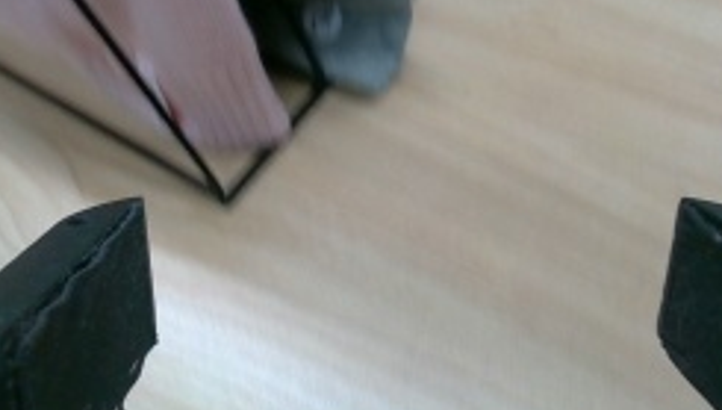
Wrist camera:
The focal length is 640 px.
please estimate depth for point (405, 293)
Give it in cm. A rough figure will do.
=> It's roughly 21 cm from the lens.
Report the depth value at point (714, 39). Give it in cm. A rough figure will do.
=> Maybe 27 cm.
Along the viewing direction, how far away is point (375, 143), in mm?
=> 245 mm or so.
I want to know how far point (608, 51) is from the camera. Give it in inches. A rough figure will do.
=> That's 11 in.
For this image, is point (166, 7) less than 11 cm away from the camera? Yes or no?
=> No.
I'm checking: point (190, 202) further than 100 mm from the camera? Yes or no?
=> Yes.
